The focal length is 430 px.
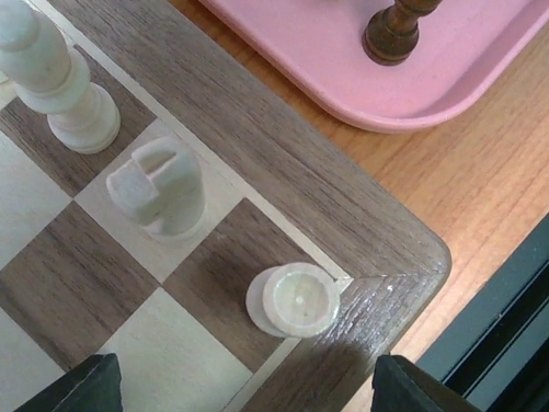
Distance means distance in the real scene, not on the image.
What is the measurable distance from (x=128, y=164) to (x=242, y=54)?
0.278 ft

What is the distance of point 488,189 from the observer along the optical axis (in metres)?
0.14

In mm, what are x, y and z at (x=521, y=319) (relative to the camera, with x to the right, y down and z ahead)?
(86, 40, 153)

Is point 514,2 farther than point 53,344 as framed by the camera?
Yes

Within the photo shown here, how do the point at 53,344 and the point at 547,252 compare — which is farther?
the point at 547,252

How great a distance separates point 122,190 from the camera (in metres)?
0.07

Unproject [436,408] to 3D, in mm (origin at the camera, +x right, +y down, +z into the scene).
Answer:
(26, 32, 67)

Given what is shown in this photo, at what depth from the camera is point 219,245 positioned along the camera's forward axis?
10.4 centimetres

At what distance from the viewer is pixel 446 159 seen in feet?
0.47

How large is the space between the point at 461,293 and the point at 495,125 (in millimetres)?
57

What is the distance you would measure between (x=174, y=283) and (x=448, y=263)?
69mm

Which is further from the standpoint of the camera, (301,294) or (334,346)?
(334,346)

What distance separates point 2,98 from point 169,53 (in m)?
0.04

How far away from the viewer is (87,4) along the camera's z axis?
0.12 meters

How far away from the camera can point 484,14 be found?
0.15 metres

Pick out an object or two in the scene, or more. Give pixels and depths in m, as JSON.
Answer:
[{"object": "cream rook", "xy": [295, 299], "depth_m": 0.074}, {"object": "cream bishop", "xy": [53, 72], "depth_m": 0.076}, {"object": "cream knight", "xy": [158, 187], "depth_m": 0.069}]

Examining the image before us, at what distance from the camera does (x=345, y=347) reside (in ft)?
0.34

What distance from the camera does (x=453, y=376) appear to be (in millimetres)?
148
